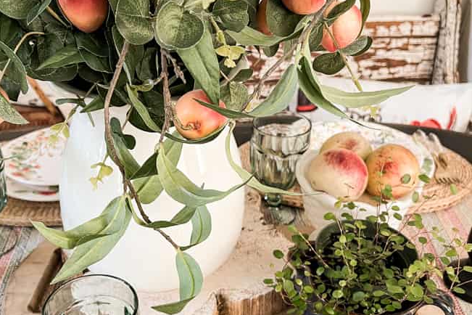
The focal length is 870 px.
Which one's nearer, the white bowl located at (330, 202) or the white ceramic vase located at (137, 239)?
white ceramic vase
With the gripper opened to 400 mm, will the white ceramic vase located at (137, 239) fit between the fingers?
yes
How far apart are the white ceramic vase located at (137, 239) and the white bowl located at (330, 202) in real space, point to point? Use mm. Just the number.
284
